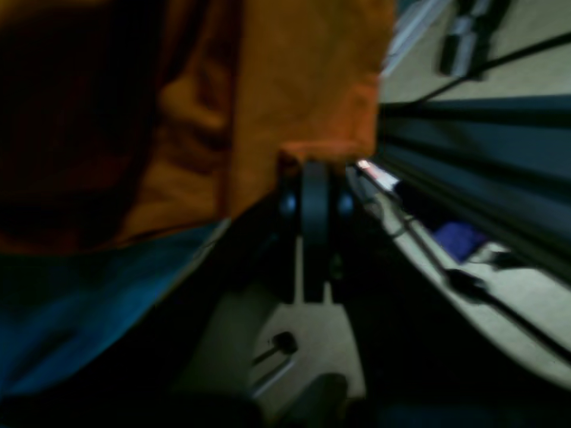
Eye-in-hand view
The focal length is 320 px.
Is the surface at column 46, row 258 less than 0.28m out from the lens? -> yes
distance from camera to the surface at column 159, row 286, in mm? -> The surface at column 159, row 286 sits about 185mm away.
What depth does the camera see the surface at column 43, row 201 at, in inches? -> The camera is 5.8in from the surface at column 43, row 201.
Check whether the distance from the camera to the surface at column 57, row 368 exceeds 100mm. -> yes
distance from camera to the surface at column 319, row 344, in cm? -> Close to 105.2cm.
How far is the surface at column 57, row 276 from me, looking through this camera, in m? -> Its depth is about 0.171m.
